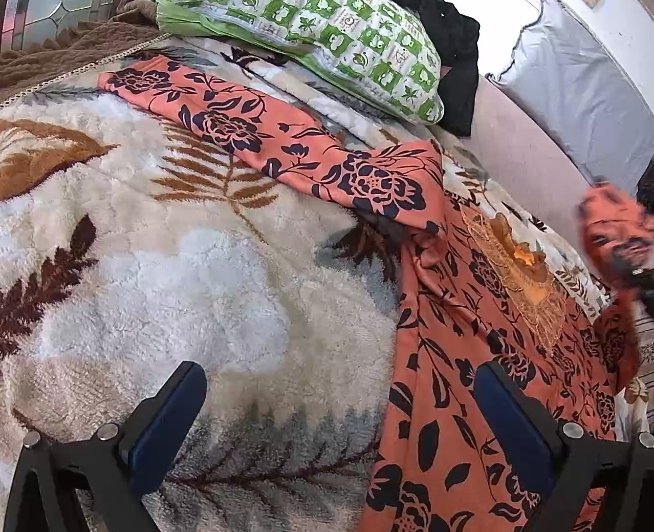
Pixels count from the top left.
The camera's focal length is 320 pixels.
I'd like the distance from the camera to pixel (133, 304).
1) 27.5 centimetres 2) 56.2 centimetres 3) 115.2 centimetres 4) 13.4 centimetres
4) 13.4 centimetres
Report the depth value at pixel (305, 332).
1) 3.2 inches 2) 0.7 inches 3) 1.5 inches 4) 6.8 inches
4) 6.8 inches
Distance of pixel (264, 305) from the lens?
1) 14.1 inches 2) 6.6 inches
2) 6.6 inches
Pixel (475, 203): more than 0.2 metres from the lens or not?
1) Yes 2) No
1) Yes
